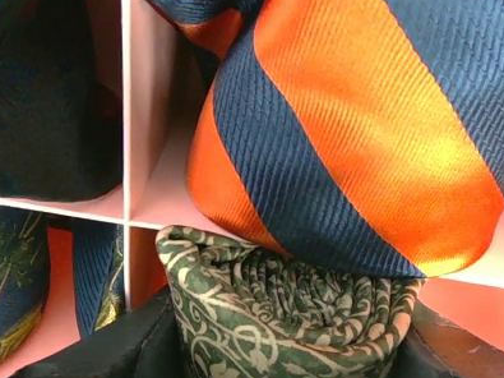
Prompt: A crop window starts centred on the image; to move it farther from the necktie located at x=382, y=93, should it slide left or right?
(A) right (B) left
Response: B

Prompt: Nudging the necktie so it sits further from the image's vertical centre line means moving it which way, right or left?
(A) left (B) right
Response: B

